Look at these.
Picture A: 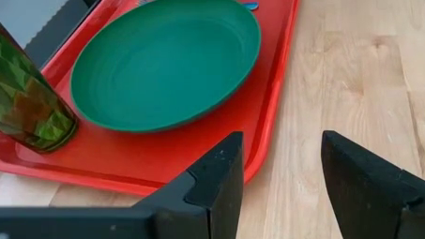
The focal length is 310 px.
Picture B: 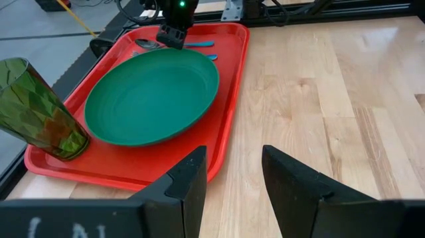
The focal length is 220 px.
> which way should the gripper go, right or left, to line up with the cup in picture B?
left
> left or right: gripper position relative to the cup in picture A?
right
